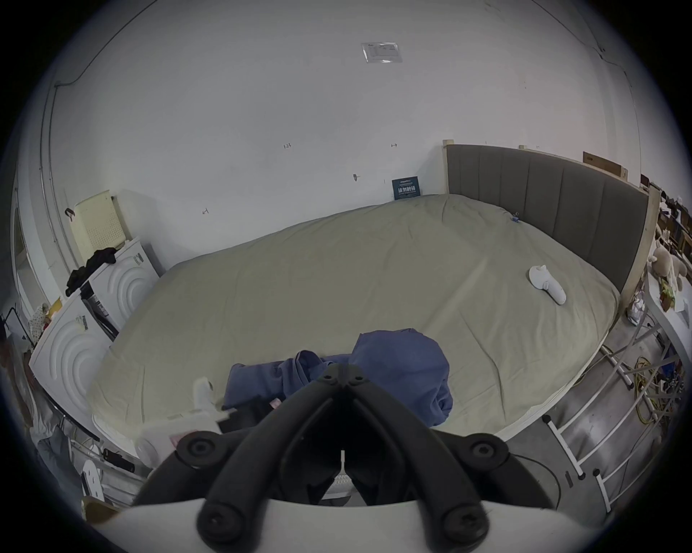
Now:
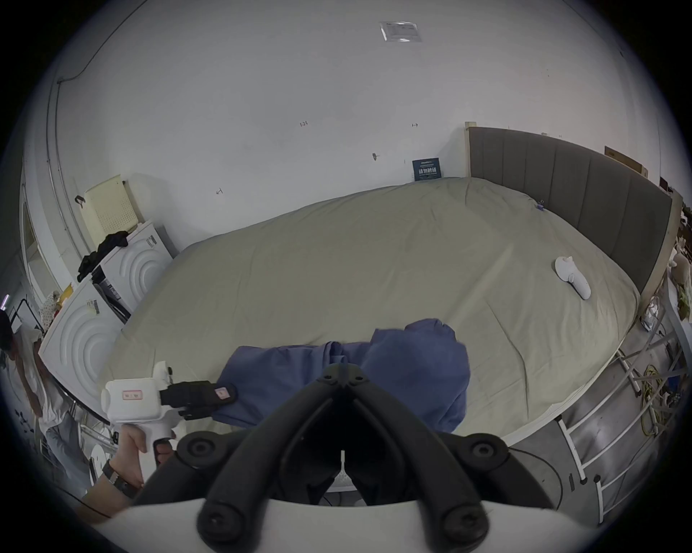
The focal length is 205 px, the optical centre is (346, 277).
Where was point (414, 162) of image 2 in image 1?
[394, 181]
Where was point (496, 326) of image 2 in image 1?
[469, 336]
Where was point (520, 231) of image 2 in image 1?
[495, 244]
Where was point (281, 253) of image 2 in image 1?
[266, 273]
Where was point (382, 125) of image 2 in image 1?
[363, 146]
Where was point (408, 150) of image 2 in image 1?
[387, 169]
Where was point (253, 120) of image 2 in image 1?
[239, 141]
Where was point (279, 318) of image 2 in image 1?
[265, 336]
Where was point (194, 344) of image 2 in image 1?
[184, 361]
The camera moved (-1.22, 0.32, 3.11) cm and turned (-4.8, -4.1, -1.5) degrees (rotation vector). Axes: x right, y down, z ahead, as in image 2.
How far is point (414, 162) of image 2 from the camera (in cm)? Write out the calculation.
In image 1: (394, 181)
Lens distortion: too large to triangulate
Depth by eye: about 105.7 cm
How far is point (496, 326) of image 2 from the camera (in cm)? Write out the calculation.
In image 1: (469, 336)
Lens distortion: too large to triangulate
Depth by eye: about 30.5 cm
